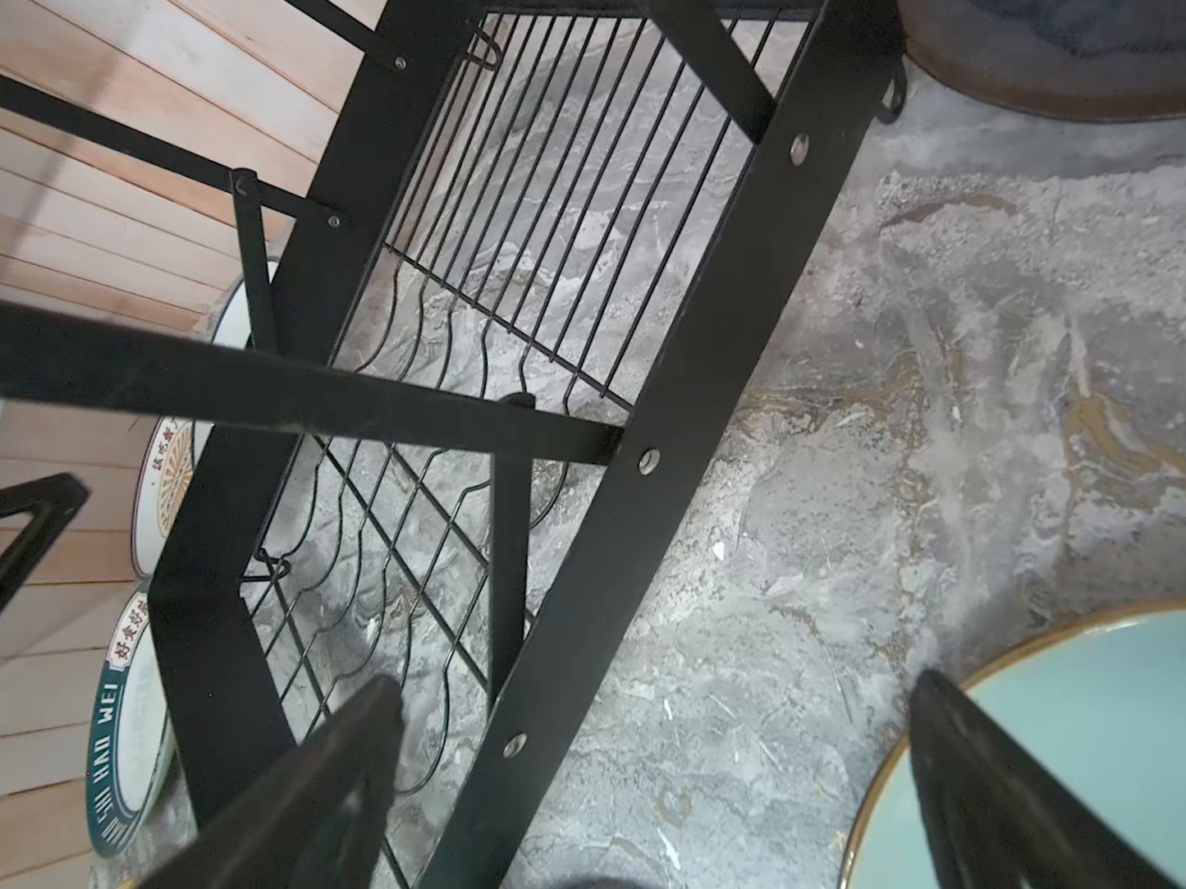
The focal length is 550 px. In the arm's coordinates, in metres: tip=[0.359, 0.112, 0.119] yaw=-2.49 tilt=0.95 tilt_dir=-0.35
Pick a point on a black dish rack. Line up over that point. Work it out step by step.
Black dish rack: pixel (622, 85)
Where the gripper would land: (843, 638)
Error right in the picture ≈ -0.082 m
Error up in the picture ≈ 0.240 m
Picture right, in the arm's axes = (cos(yaw), sin(yaw)) = (cos(-2.49), sin(-2.49)) = (-0.795, -0.606)
Picture up, in the arm's axes = (-sin(yaw), cos(yaw)) = (0.606, -0.795)
Move = error right × picture right + error up × picture up = -0.082 × (-0.795, -0.606) + 0.240 × (0.606, -0.795) = (0.211, -0.141) m
New position = tip + move = (0.359, 0.112) + (0.211, -0.141) = (0.570, -0.029) m
Length of the move = √(0.211² + (-0.141)²) = 0.254 m
Lined up already (within 0.02 m)? 0.254 ≥ 0.02, so no
